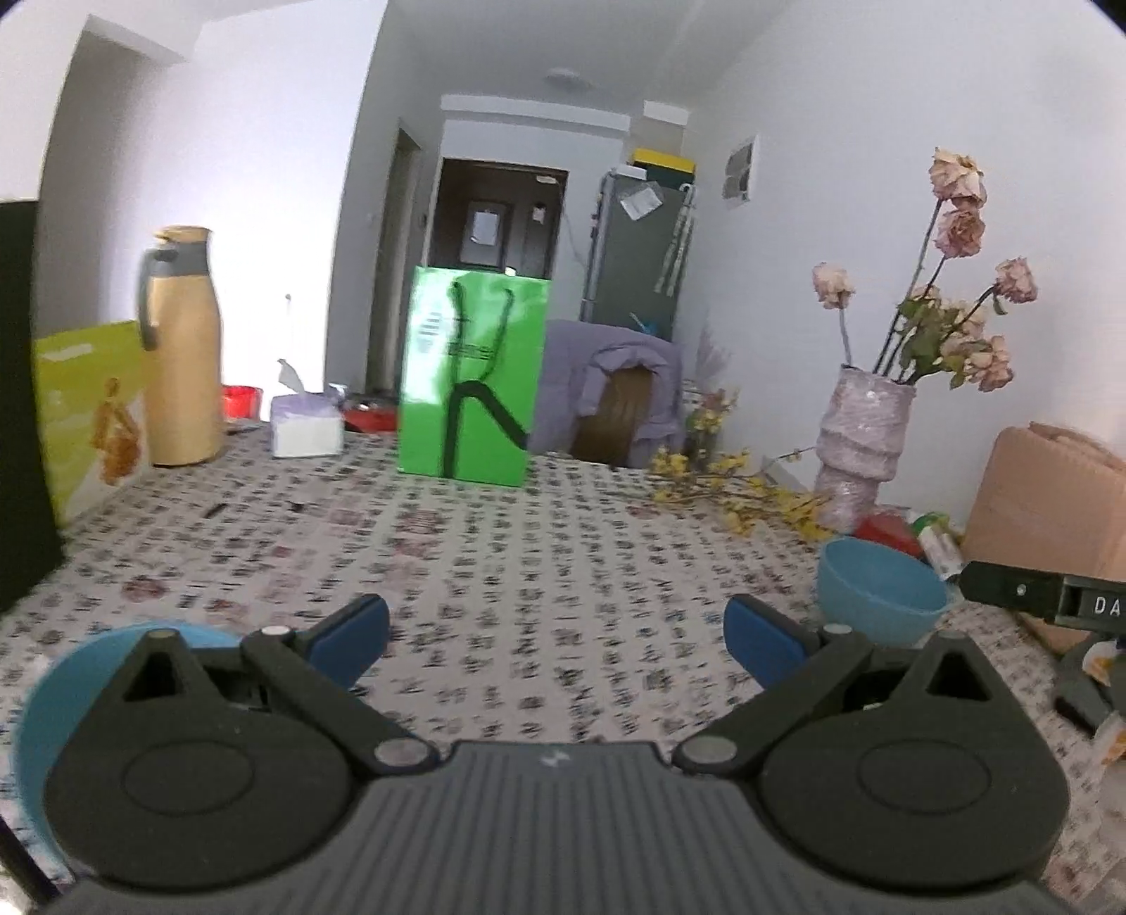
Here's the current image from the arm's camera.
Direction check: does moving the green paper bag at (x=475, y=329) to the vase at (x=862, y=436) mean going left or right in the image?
Right.
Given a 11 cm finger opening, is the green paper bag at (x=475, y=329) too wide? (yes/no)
Yes.
